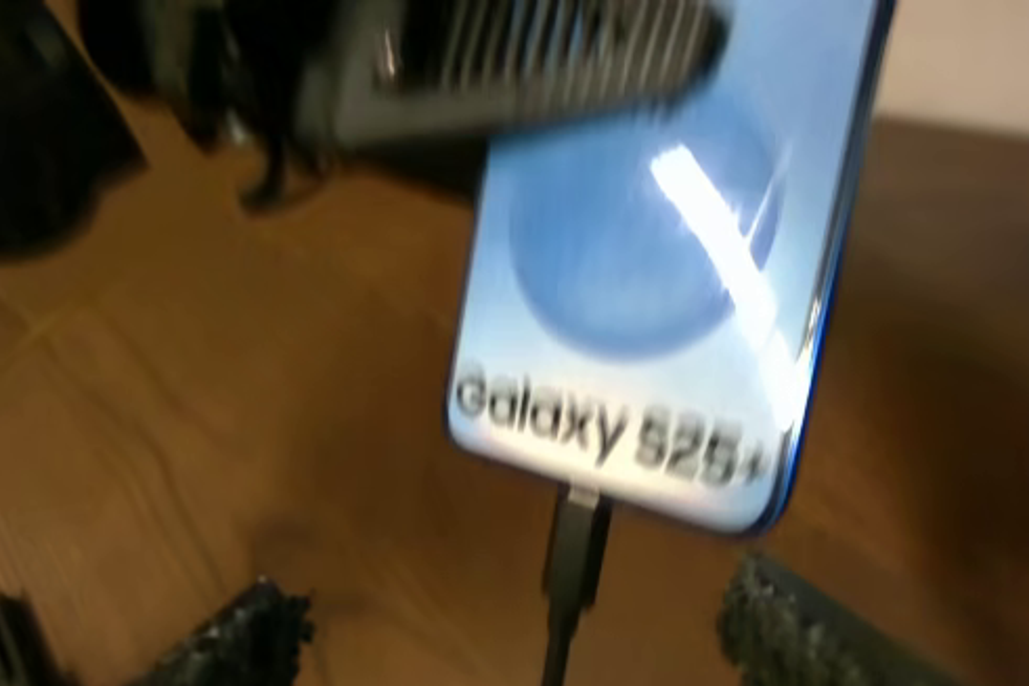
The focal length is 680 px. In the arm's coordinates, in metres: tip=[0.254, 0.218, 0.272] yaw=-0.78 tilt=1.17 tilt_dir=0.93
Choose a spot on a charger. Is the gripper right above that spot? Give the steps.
Charger: at (577, 550)
Where the gripper would land: below the picture
Gap right in the picture ≈ 0.007 m
Gap up in the picture ≈ 0.030 m
Picture right, in the arm's axes = (cos(yaw), sin(yaw)) = (cos(-0.78), sin(-0.78)) = (0.711, -0.703)
Picture up, in the arm's axes = (-sin(yaw), cos(yaw)) = (0.703, 0.711)
Move = gap right × picture right + gap up × picture up = 0.007 × (0.711, -0.703) + 0.030 × (0.703, 0.711) = (0.026, 0.016) m
Target = tip + move = (0.254, 0.218) + (0.026, 0.016) = (0.280, 0.234) m
Length of the move = √(0.026² + 0.016²) = 0.031 m
Lined up (within 0.02 m)? 0.031 ≥ 0.02, so no
